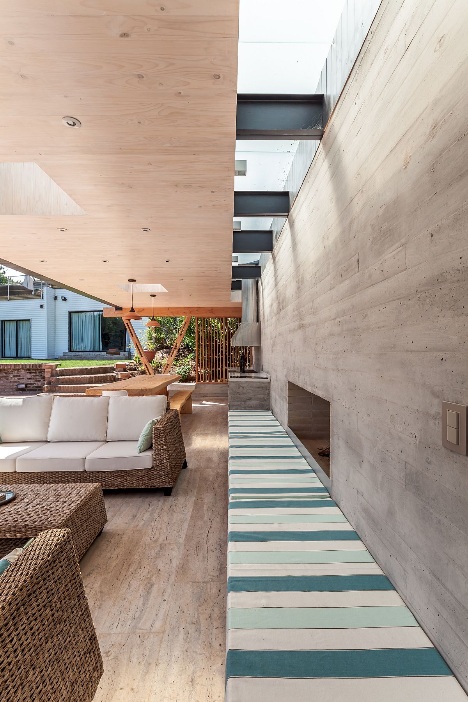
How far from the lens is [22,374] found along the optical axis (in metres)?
10.4

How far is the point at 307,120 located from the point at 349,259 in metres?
1.09

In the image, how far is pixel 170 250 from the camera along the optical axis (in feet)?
14.1

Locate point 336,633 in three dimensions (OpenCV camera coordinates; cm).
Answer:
(28, 76, 106)

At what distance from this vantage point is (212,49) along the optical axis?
1.42 m

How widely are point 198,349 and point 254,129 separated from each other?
8.85 meters

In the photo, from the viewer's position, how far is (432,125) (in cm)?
99

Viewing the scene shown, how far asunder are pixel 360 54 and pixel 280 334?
265cm

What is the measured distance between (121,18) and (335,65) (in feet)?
3.71

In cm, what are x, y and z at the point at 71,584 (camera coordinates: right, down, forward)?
(-54, 77, 129)

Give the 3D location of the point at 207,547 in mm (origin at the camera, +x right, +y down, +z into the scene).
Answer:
(-164, 1227, 2441)

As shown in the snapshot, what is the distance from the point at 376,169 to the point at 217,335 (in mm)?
9613

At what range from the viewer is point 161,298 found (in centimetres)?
851

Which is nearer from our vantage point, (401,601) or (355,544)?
(401,601)

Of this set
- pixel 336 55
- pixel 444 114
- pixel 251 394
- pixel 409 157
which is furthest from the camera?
pixel 251 394

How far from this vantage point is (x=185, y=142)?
2.05 meters

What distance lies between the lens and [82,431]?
12.3ft

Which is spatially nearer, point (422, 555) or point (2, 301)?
point (422, 555)

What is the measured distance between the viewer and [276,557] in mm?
1432

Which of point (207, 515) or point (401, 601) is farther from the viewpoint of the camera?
point (207, 515)

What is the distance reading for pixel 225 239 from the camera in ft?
12.5

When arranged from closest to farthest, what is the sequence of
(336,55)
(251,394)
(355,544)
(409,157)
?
1. (409,157)
2. (355,544)
3. (336,55)
4. (251,394)

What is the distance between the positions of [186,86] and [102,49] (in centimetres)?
35
